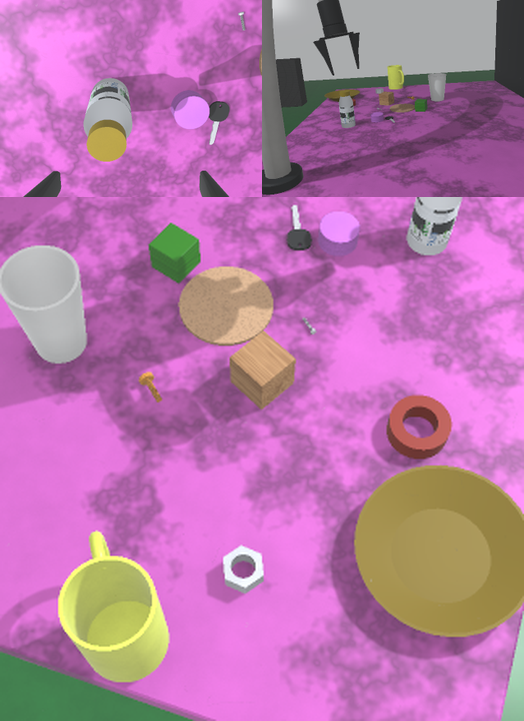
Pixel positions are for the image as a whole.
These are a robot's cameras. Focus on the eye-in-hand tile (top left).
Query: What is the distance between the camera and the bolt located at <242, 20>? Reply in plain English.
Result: 27.5 cm or so.
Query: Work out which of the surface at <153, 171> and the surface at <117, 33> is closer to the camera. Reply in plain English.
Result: That would be the surface at <117, 33>.
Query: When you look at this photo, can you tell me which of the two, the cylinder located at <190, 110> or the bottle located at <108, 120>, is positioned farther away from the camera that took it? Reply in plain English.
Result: The cylinder is the more distant one.
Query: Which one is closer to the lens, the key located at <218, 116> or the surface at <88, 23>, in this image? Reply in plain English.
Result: I'd say the surface at <88, 23>.
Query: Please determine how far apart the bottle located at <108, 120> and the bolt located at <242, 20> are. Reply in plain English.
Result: Roughly 18.5 cm in a straight line.
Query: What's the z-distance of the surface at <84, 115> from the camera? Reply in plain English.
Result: It's 30.8 cm away.
